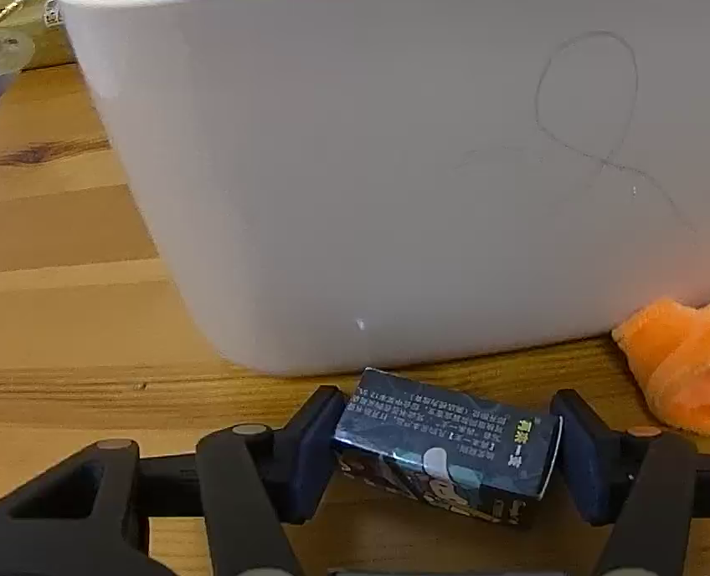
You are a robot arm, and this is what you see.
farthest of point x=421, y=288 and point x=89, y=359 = Point x=89, y=359
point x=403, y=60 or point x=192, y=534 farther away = Point x=192, y=534
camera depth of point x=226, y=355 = 178 millimetres
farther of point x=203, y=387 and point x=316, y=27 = Point x=203, y=387
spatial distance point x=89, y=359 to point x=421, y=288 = 122 millimetres
